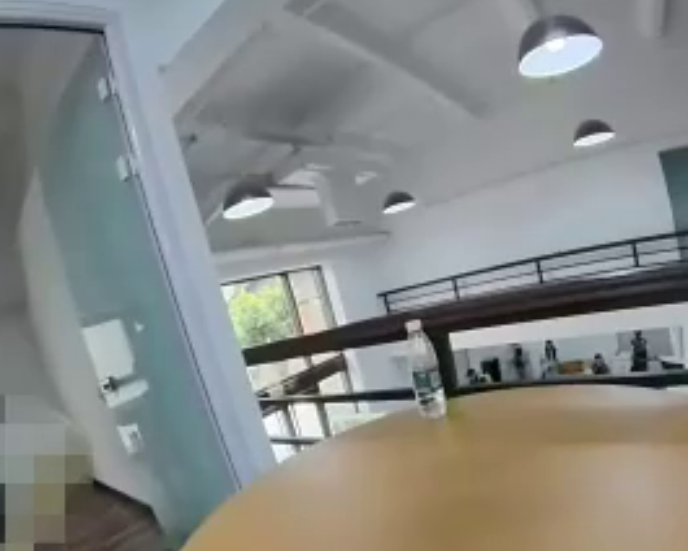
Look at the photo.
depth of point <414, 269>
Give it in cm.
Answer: Looks like 735.9 centimetres.
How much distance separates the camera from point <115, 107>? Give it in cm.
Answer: 135.5 centimetres or so.
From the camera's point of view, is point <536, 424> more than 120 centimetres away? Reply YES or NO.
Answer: NO
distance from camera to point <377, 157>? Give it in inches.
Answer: Maybe 255.2 inches.
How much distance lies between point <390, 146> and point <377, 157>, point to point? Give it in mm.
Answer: It's about 294 millimetres.
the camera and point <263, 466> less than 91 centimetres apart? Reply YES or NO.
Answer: NO
